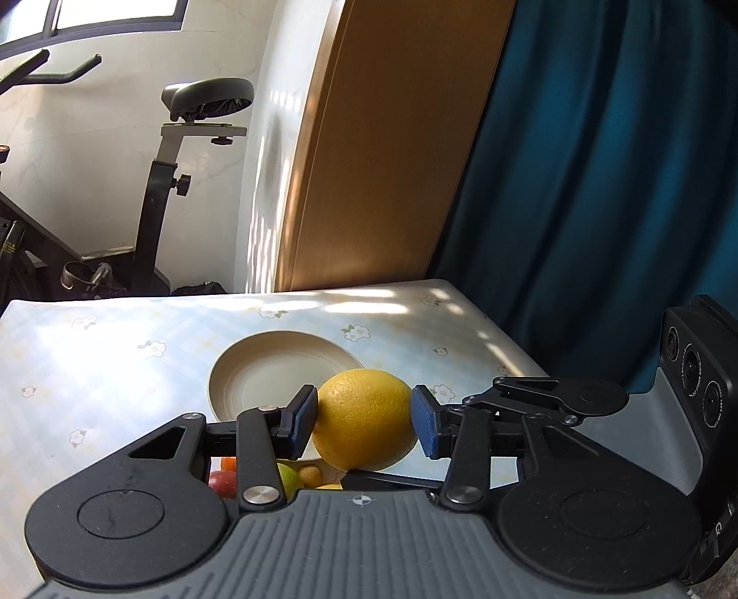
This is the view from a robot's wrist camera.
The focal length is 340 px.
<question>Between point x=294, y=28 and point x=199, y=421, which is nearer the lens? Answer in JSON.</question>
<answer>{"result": "point x=199, y=421"}</answer>
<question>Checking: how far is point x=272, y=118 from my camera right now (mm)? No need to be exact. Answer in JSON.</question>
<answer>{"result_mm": 684}</answer>
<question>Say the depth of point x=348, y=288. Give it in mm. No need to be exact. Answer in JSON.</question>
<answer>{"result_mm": 661}</answer>
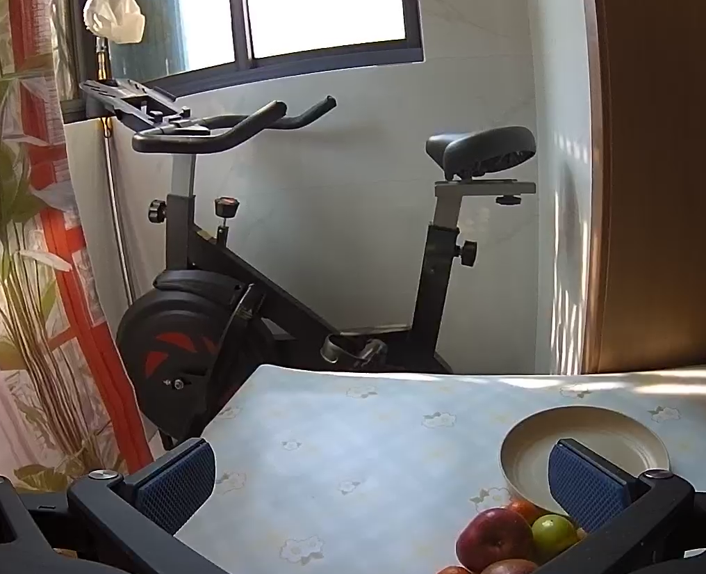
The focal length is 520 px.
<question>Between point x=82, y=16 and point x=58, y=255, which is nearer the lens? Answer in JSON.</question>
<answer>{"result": "point x=58, y=255"}</answer>
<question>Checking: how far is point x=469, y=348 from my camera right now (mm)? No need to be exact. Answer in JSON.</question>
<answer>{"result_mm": 1440}</answer>
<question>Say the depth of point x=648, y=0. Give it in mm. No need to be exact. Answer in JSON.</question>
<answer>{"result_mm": 531}</answer>
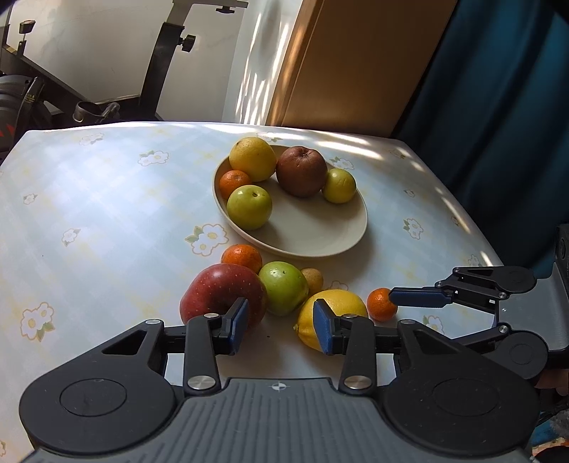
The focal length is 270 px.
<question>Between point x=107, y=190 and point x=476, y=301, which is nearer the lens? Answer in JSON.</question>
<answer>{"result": "point x=476, y=301"}</answer>
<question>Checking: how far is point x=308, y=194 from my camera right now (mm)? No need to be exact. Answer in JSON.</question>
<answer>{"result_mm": 334}</answer>
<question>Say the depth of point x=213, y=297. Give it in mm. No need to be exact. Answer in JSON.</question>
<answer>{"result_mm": 178}</answer>
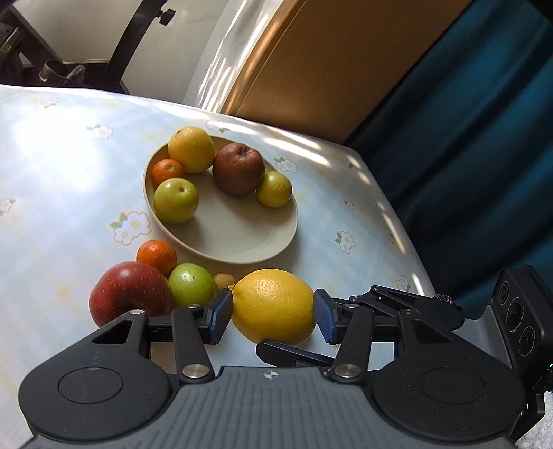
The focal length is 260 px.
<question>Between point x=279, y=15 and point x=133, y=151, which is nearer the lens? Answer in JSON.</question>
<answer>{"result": "point x=133, y=151"}</answer>
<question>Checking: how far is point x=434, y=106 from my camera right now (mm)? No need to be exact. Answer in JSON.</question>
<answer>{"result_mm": 483}</answer>
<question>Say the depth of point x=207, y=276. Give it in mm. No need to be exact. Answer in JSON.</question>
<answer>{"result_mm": 215}</answer>
